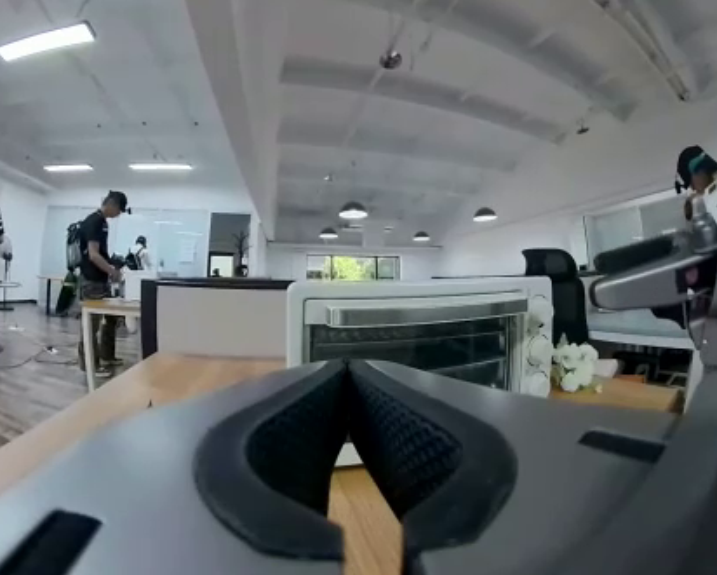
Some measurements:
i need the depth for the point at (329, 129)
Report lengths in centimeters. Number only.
368.7
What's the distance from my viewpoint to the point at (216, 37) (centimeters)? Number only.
76.1
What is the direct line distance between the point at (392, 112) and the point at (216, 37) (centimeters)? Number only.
312.3
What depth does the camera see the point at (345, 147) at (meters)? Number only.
3.940
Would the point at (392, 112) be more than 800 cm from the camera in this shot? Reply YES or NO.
NO
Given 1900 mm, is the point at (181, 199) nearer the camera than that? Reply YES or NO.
NO
